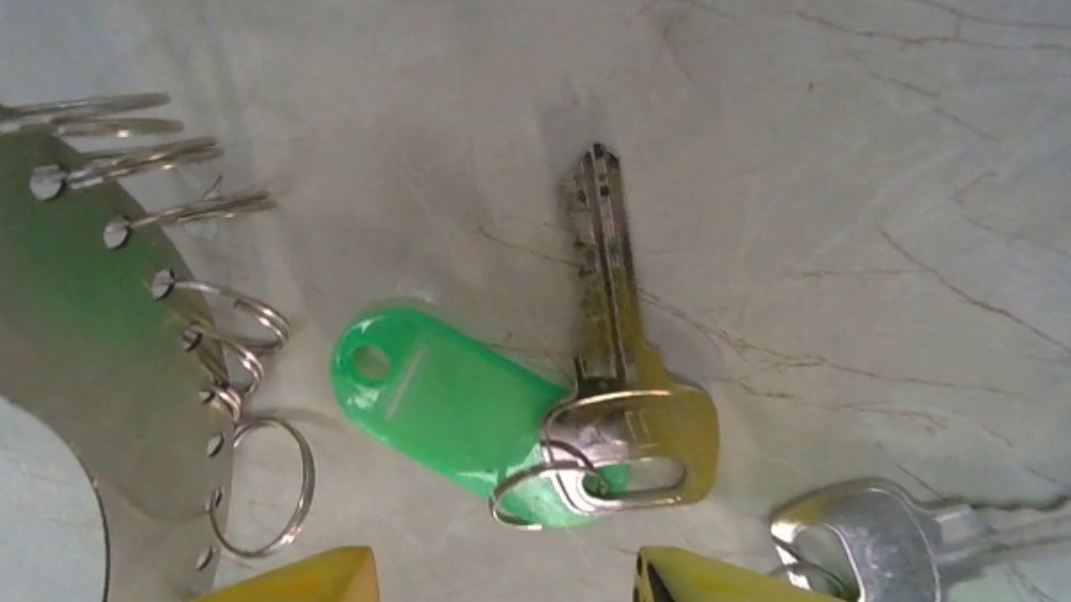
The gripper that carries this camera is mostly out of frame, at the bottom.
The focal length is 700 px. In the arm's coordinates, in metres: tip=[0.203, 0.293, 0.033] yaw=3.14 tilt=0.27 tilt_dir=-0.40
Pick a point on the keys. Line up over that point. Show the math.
Keys: at (644, 424)
Where the gripper would land: (532, 501)
Error right in the picture ≈ 0.017 m
Error up in the picture ≈ 0.016 m
Picture right, in the arm's axes = (cos(yaw), sin(yaw)) = (cos(3.14), sin(3.14)) = (-1.000, 0.002)
Picture up, in the arm's axes = (-sin(yaw), cos(yaw)) = (-0.002, -1.000)
Move = error right * picture right + error up * picture up = 0.017 * (-1.000, 0.002) + 0.016 * (-0.002, -1.000) = (-0.017, -0.016) m
Target = tip + move = (0.203, 0.293) + (-0.017, -0.016) = (0.186, 0.277) m
Length of the move = sqrt((-0.017)^2 + (-0.016)^2) = 0.023 m
Lined up before the move (within 0.02 m)? 0.023 >= 0.02, so no
